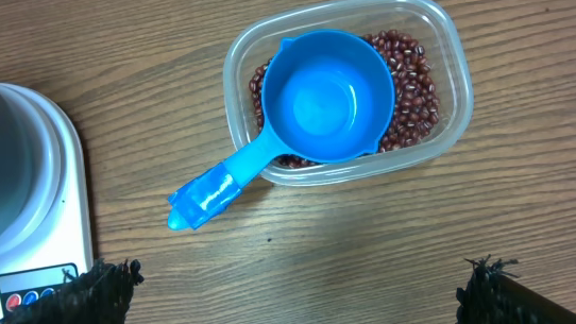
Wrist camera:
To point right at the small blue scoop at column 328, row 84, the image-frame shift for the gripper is up.
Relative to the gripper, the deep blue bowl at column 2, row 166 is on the left.
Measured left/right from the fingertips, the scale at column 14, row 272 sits twenty-three centimetres to the left.
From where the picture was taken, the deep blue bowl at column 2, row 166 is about twenty-two centimetres away.
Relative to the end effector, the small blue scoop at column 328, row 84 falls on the right.
